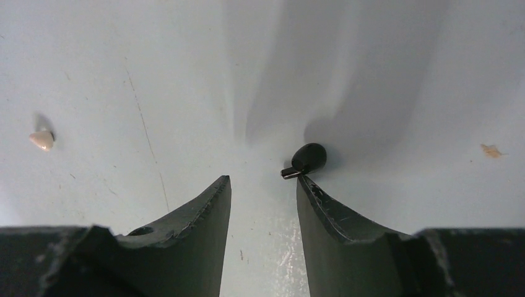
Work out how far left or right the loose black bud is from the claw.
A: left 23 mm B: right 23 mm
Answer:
B: right 23 mm
